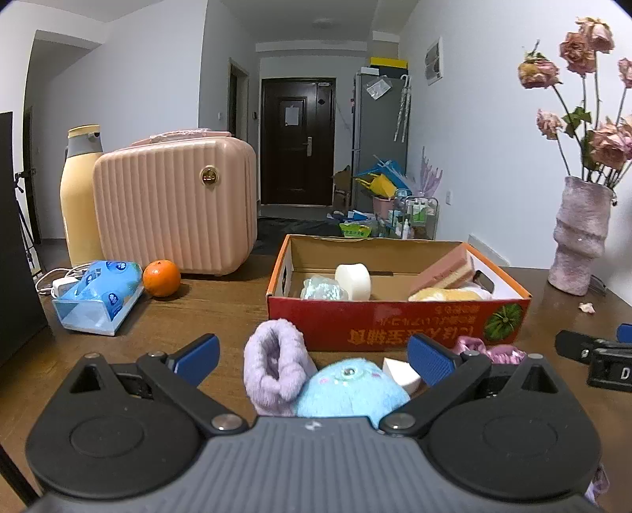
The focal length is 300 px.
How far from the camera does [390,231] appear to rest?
7.590 ft

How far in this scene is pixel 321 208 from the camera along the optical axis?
468.1cm

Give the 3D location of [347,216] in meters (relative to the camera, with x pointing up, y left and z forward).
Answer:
(0.486, -0.332, 2.974)

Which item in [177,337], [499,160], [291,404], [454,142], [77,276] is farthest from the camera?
[454,142]

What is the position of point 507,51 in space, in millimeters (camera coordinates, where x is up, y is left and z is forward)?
(933, -849, 830)

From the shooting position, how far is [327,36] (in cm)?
333.3

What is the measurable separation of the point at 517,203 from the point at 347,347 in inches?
42.56

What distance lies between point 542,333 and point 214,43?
331.3 centimetres

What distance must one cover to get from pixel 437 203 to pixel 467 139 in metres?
0.557

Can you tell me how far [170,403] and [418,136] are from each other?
274.4 cm

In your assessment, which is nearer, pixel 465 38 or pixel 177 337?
pixel 177 337

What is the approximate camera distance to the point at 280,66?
3887 millimetres

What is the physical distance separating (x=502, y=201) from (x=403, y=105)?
1.965 m

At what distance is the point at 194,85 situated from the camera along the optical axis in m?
2.172

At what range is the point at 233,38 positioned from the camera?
267.1cm

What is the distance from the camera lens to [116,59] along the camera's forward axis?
6.576 ft

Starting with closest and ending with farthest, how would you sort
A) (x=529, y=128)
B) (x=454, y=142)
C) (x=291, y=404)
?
1. (x=291, y=404)
2. (x=529, y=128)
3. (x=454, y=142)

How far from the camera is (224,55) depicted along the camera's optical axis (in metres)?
2.558

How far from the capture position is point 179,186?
423mm

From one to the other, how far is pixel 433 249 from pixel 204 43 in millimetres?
2843

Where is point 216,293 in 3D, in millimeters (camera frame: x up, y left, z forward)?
(-47, 155, 447)

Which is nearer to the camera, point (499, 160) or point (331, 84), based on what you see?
point (499, 160)

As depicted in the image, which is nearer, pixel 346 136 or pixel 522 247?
pixel 522 247
